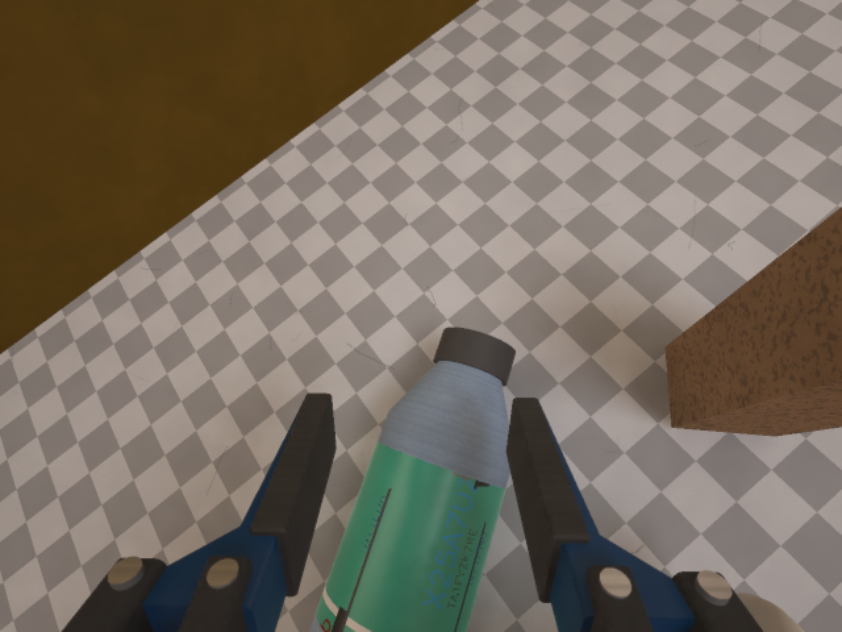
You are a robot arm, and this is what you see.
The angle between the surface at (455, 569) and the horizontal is 43°.
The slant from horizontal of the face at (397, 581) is 4°.
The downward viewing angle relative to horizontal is 68°.
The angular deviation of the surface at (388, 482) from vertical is 63°.
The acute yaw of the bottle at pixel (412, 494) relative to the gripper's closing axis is 72°.
